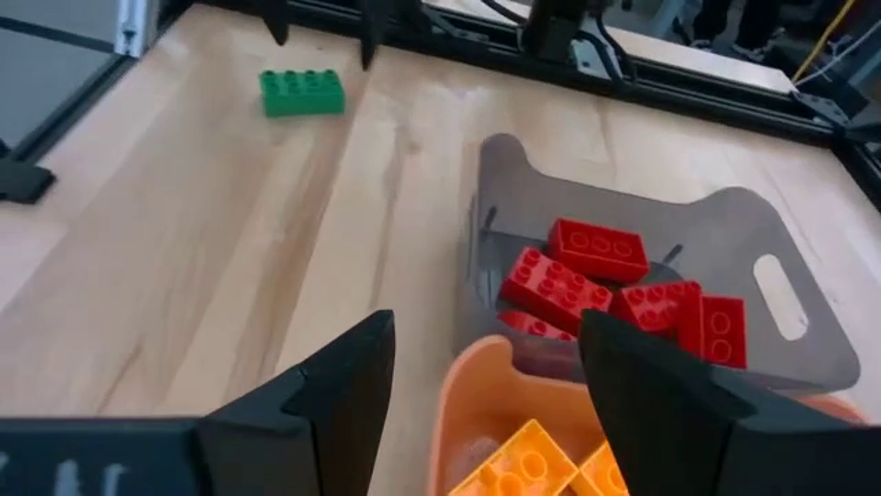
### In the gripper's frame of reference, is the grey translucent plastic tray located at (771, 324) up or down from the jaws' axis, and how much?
down 7.4 centimetres

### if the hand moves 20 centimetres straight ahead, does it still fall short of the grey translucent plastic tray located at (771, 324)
nope

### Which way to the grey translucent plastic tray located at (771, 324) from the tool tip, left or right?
right

